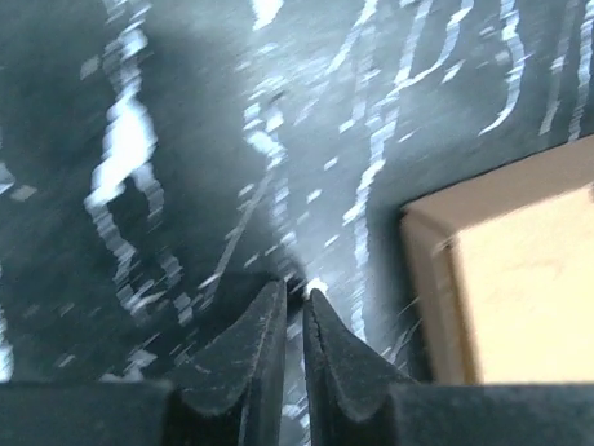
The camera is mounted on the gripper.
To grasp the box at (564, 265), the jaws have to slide right.
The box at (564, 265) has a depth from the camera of 0.144 meters.
